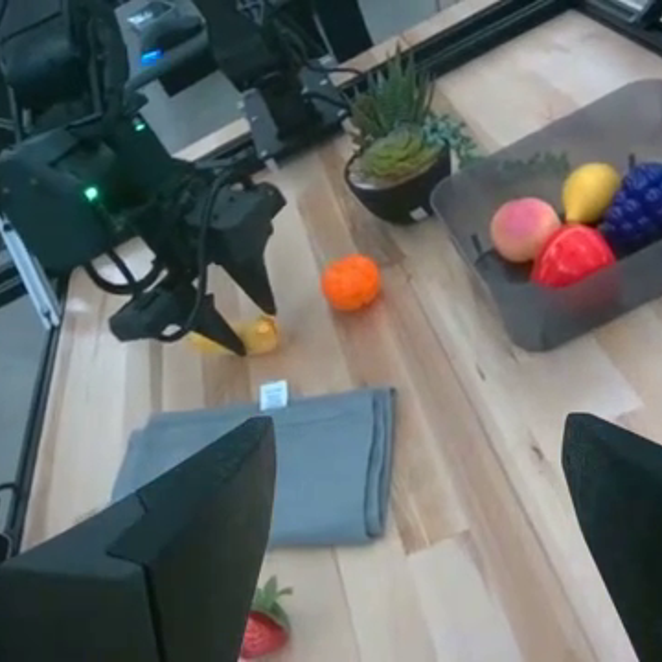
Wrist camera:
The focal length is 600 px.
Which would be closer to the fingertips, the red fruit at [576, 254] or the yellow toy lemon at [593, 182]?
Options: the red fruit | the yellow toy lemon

the red fruit

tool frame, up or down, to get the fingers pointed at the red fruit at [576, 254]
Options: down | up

down

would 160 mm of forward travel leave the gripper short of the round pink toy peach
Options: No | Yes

Yes

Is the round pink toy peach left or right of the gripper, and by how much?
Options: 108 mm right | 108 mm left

108 mm right

